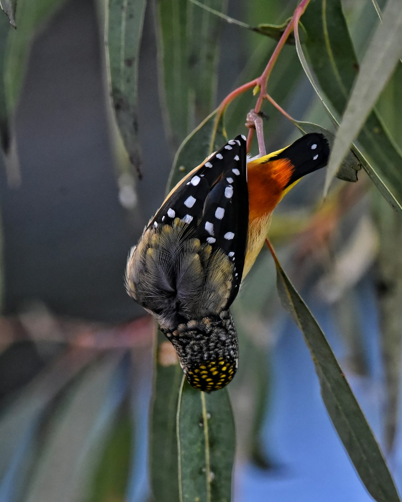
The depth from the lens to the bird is 23.9cm.
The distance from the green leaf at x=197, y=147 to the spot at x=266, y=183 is 2.7cm.
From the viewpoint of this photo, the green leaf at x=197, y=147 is 26.4cm away.
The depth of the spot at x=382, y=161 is 25.1cm.
